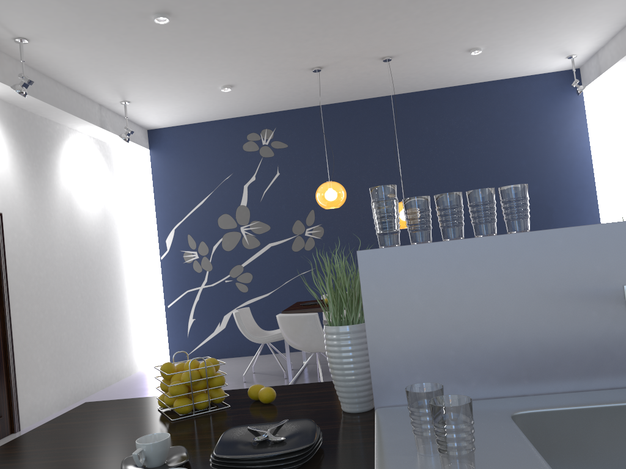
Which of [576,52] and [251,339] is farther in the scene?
[576,52]

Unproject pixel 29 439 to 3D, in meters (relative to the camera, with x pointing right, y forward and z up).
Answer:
(-0.84, 1.61, -0.61)

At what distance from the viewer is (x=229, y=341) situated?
25.9ft

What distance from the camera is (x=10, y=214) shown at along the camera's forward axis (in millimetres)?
5289

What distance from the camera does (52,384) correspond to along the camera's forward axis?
5639 millimetres

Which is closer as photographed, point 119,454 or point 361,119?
point 119,454

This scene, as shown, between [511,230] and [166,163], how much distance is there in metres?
7.33

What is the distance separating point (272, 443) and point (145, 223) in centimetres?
763

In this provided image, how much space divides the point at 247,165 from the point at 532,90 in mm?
4150

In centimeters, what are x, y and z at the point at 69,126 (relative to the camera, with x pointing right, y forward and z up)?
(-292, 649, 130)

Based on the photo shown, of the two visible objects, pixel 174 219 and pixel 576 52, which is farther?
pixel 174 219

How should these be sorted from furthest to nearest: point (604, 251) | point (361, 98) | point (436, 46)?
point (361, 98) > point (436, 46) > point (604, 251)

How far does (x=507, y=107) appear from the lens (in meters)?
7.55

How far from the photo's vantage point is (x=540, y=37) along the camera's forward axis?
612cm

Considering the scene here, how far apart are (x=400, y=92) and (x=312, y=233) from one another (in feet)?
7.72

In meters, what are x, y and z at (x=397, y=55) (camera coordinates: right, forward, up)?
(0.96, 6.20, 2.04)

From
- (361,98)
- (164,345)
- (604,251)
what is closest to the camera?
(604,251)

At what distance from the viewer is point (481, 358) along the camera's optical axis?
1317 millimetres

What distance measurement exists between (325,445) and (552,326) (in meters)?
0.61

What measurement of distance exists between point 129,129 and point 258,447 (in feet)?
20.3

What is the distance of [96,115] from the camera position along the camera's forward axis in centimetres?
664

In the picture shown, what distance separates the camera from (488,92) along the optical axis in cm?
758

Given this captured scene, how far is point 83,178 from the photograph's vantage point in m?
6.73
